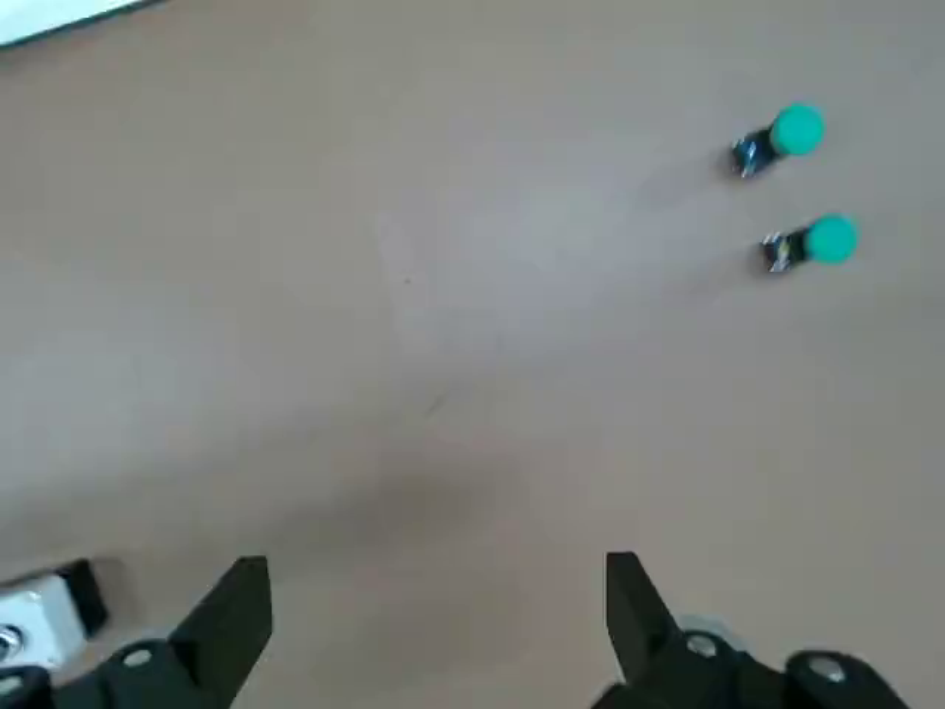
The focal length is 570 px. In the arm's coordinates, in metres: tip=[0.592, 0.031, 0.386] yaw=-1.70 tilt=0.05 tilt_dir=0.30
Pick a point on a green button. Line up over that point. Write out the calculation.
Green button: at (799, 124)
Spot straight below the gripper: (476, 388)
Error right in the image: about 0.250 m
Error up in the image: about 0.209 m
Image right, in the arm's axes = (cos(yaw), sin(yaw)) = (cos(-1.70), sin(-1.70)) = (-0.129, -0.992)
Image up, in the arm's axes = (-sin(yaw), cos(yaw)) = (0.992, -0.129)
Move = error right * image right + error up * image up = 0.250 * (-0.129, -0.992) + 0.209 * (0.992, -0.129) = (0.175, -0.275) m
New position = tip + move = (0.592, 0.031) + (0.175, -0.275) = (0.767, -0.244) m
Length of the move = sqrt(0.175^2 + (-0.275)^2) = 0.326 m
Lined up already (within 0.02 m)? 0.326 >= 0.02, so no
